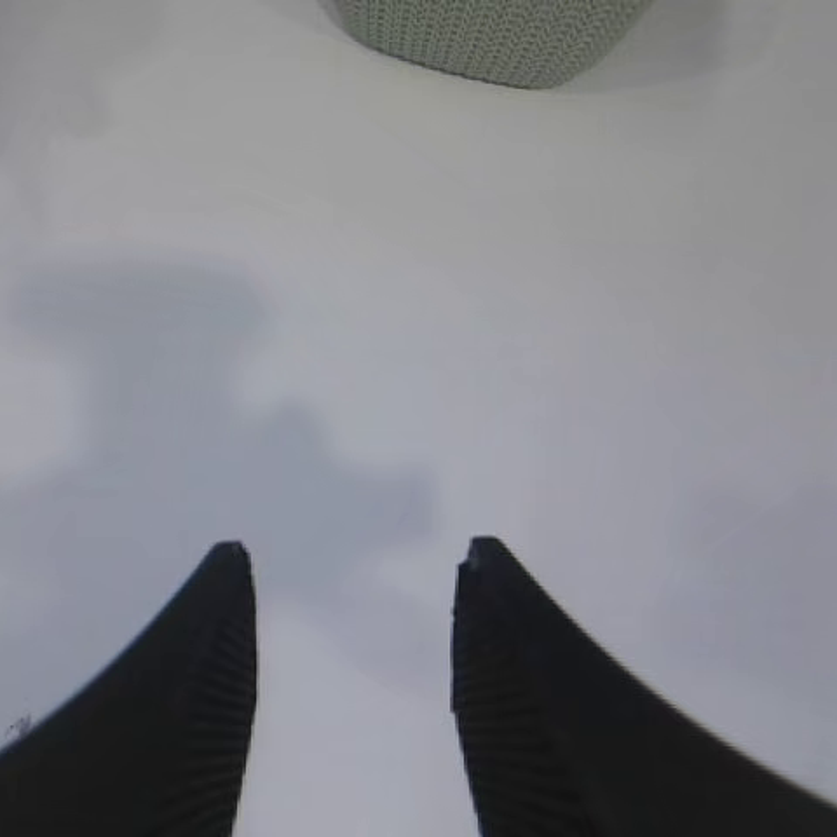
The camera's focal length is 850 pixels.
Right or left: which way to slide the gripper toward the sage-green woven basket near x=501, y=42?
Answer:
Right, I think.
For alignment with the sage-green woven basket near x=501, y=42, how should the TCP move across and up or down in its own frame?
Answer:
Move 68 mm right and 55 mm up.
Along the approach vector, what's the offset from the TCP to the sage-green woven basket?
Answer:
Close to 281 mm.
